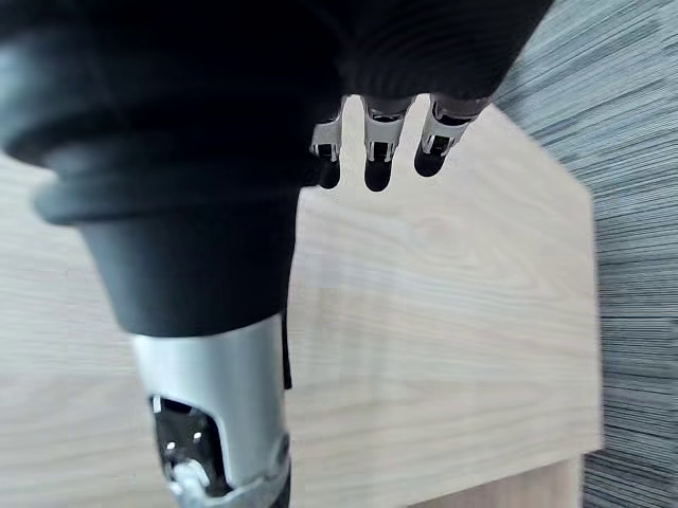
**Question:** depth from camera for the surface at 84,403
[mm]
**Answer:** 164

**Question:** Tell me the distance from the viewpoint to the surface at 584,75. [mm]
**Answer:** 649

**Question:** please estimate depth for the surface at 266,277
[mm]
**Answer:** 61

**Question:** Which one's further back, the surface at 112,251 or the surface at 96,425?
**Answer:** surface at 96,425

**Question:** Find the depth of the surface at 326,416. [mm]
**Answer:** 235

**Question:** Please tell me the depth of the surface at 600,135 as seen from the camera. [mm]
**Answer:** 610

